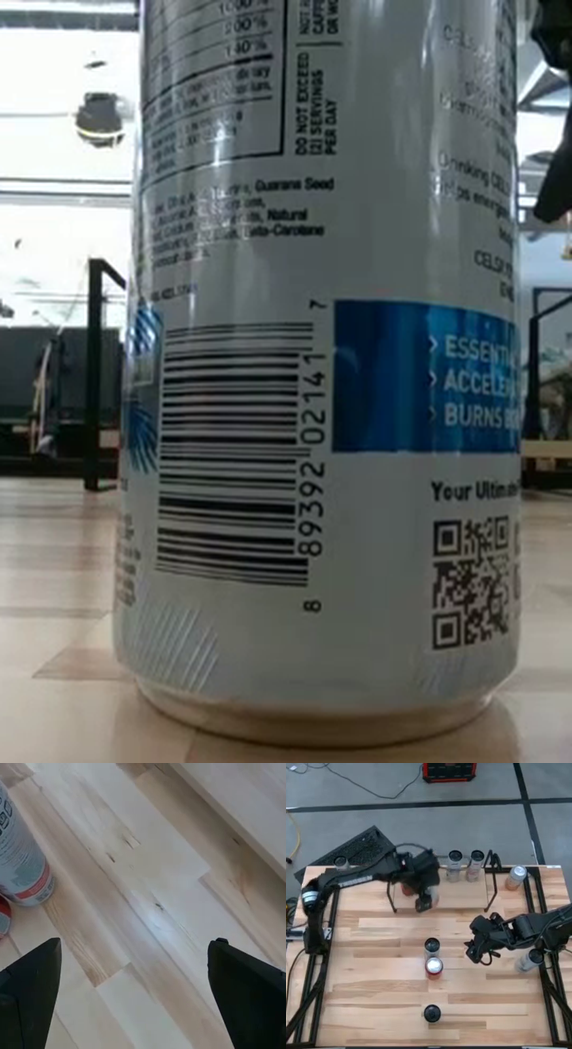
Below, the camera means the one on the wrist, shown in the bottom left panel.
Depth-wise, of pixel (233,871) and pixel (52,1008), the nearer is pixel (52,1008).
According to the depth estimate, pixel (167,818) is 31 cm from the camera.
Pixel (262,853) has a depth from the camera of 25 cm.
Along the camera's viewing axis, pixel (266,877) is 29 cm out.
